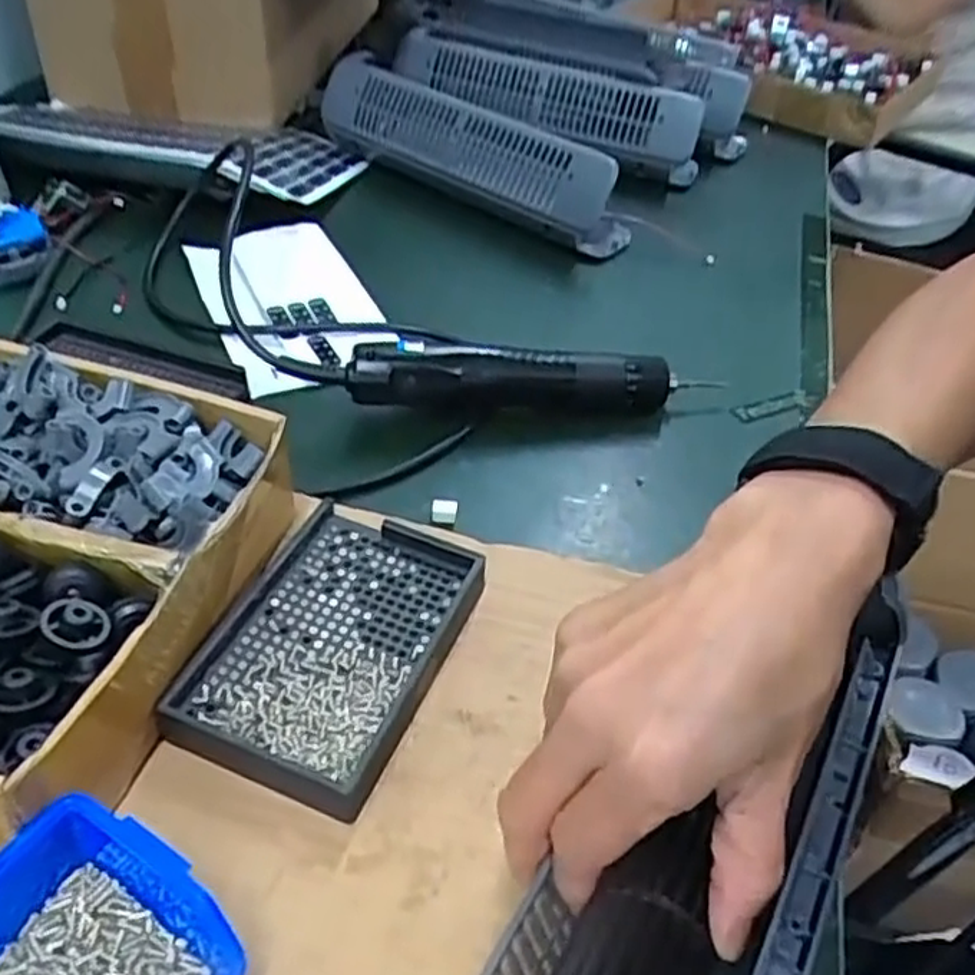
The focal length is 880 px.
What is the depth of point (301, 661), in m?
0.39
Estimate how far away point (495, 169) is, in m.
0.77
